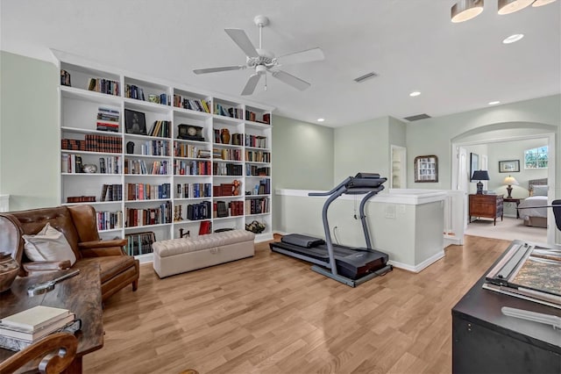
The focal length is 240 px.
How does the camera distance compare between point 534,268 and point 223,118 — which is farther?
point 223,118

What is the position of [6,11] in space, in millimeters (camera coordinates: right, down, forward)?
(-2572, -1642, 2275)

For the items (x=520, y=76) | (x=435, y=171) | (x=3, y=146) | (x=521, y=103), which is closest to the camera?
(x=3, y=146)

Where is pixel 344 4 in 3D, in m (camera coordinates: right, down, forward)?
(0.56, -1.62, 2.15)

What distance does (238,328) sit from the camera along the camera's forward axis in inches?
80.2

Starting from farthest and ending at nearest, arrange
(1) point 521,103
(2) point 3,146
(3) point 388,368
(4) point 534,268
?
(1) point 521,103 → (2) point 3,146 → (3) point 388,368 → (4) point 534,268

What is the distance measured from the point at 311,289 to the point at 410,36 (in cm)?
298

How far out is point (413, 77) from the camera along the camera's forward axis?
367 cm

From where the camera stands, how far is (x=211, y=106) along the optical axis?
425 cm

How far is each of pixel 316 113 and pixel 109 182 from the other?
4227 millimetres

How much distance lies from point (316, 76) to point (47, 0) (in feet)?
9.78

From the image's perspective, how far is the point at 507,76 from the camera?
11.9ft

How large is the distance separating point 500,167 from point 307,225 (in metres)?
7.68

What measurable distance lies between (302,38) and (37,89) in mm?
3461

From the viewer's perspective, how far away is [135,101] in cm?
355

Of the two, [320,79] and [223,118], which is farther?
[223,118]

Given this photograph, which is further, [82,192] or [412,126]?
[412,126]

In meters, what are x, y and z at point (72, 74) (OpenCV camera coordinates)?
(-2.86, -1.55, 3.33)

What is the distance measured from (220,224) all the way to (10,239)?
286cm

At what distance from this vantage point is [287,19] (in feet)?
7.70

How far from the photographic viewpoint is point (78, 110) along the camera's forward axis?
11.2 feet

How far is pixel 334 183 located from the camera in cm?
700

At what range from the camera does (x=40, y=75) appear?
10.4ft
